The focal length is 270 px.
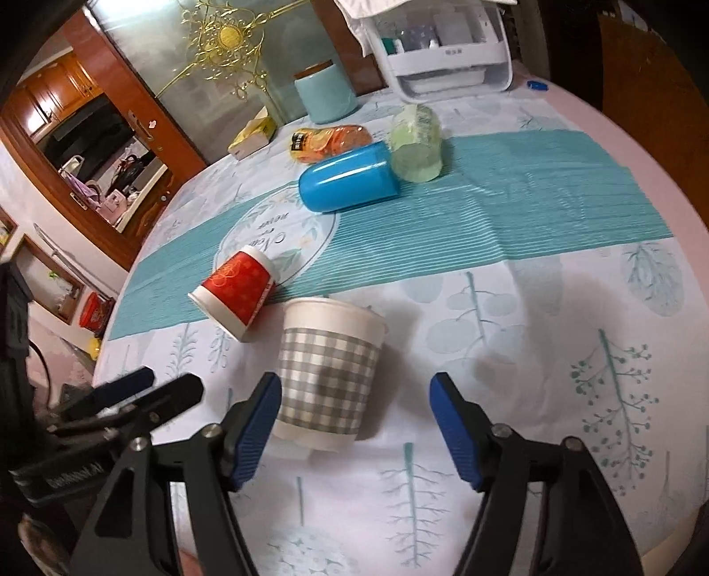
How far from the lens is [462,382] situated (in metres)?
0.170

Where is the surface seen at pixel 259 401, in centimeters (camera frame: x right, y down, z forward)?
(-3.7, 3.7, 9.5)

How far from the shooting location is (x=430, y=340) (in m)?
0.194

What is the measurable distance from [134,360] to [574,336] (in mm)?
565

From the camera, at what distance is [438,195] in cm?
26.2

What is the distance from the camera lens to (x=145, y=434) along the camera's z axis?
0.085 m

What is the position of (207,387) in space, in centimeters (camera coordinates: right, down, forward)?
(-15.7, 8.7, 24.7)

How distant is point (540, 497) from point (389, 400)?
0.131 meters

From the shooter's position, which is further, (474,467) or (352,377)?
(352,377)

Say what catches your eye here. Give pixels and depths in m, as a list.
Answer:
- checked cup (328,377): 0.147 m

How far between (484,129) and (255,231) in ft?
1.200

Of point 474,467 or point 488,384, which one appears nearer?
point 474,467

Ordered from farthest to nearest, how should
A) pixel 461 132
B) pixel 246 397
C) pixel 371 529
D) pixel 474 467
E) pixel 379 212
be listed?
pixel 461 132, pixel 379 212, pixel 246 397, pixel 371 529, pixel 474 467

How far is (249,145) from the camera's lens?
541mm

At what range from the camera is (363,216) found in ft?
0.937

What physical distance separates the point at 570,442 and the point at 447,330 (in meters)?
0.132

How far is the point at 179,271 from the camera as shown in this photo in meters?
0.398

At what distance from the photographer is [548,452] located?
6.4 cm
